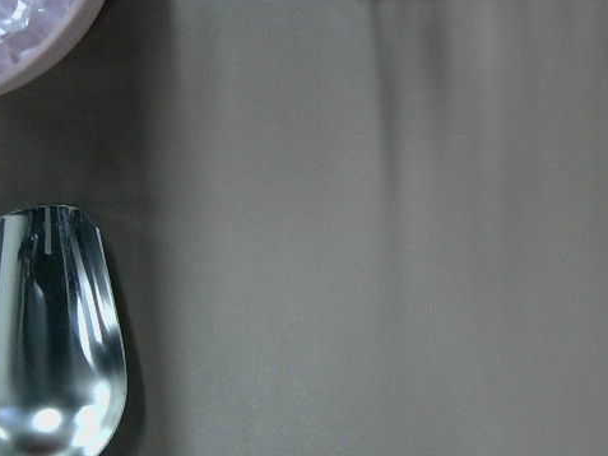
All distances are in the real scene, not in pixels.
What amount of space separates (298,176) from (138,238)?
0.102 meters

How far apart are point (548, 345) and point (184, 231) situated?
0.233 m

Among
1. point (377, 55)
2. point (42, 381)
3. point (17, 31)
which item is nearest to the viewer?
point (17, 31)

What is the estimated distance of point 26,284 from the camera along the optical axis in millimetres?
322

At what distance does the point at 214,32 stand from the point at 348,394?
0.229 metres

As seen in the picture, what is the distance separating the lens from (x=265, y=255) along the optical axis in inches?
13.81

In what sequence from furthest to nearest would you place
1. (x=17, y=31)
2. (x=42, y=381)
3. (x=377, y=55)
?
(x=377, y=55), (x=42, y=381), (x=17, y=31)

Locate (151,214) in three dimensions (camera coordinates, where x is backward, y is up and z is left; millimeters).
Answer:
(-345, 8, 90)

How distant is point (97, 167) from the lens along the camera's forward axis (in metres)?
0.341

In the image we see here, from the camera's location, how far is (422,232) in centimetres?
35.5

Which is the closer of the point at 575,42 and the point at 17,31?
the point at 17,31

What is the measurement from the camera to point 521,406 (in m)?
0.367

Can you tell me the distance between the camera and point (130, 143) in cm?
34.1

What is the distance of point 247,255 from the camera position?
350 mm

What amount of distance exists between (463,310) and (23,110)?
0.934 ft

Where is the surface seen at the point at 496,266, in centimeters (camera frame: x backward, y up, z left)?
(-36.0, -2.4, -11.7)

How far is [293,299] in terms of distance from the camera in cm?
35.4

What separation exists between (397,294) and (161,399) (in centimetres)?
15.5

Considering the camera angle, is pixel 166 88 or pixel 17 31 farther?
pixel 166 88

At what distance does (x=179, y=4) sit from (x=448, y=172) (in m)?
0.185

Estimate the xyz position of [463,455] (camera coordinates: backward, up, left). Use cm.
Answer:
(-36.7, -14.1, -9.9)

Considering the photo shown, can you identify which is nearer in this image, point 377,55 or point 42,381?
point 42,381

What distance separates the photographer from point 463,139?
1.157ft
